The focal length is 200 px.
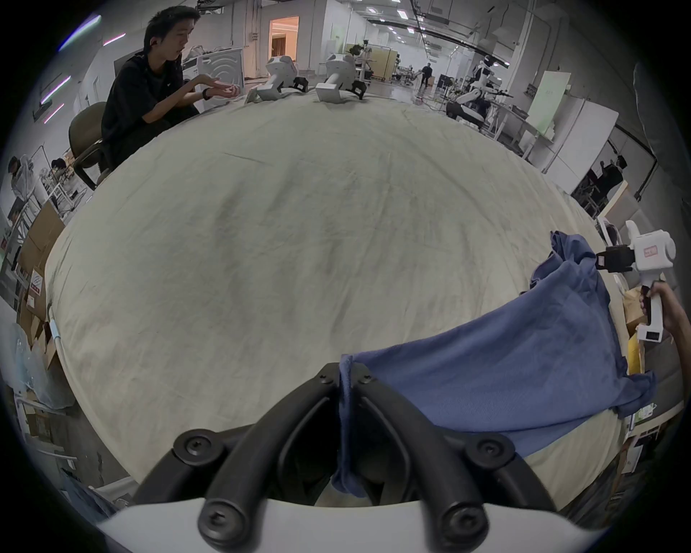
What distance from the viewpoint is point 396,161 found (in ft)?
0.910

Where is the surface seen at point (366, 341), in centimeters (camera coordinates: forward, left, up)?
(13.7, -1.4, -4.4)

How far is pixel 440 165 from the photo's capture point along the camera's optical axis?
0.300 m

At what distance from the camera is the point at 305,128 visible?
32.0 cm

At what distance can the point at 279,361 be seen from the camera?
4.83 inches

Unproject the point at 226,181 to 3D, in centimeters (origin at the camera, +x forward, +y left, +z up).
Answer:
(21.2, 15.0, 12.1)

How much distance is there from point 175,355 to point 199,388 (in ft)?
0.108

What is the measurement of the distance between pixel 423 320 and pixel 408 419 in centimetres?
10.1

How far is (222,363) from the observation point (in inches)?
4.54

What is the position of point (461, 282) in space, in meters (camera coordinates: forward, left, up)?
(0.173, -0.110, -0.004)

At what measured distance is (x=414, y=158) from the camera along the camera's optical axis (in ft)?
0.965

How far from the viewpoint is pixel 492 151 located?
18.28 inches

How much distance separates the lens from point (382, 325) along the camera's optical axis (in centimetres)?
14.4

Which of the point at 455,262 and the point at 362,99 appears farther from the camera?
the point at 362,99

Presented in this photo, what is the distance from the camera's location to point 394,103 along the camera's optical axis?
58.3cm

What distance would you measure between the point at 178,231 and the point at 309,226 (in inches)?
5.70

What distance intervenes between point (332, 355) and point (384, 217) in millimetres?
144

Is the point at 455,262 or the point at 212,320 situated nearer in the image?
the point at 212,320

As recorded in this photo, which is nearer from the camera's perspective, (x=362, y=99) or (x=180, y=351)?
(x=180, y=351)

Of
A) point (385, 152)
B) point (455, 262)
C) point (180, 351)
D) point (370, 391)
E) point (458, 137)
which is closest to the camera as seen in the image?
point (370, 391)

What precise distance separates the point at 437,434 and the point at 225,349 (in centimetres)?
13.3

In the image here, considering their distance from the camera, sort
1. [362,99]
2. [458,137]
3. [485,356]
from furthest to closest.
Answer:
[362,99], [458,137], [485,356]

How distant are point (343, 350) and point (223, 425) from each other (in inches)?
3.86
